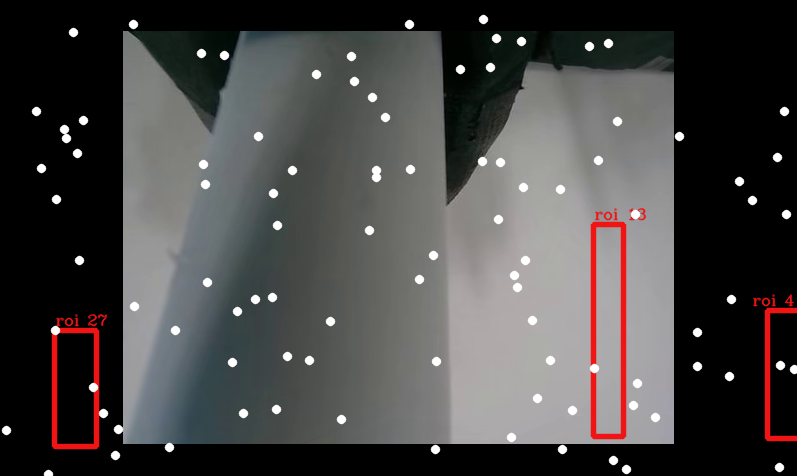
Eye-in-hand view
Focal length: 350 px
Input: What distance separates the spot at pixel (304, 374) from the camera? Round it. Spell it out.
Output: seven centimetres
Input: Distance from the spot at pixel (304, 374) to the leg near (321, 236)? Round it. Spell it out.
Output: three centimetres
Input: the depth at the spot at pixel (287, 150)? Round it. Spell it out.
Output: six centimetres
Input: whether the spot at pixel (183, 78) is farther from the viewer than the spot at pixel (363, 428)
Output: no
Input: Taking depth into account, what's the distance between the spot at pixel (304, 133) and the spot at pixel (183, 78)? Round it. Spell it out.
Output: three centimetres
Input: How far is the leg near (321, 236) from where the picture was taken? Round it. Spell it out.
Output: six centimetres
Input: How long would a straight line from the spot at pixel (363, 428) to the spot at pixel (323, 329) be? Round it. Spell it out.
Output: four centimetres
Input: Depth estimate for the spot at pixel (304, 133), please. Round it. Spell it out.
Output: six centimetres
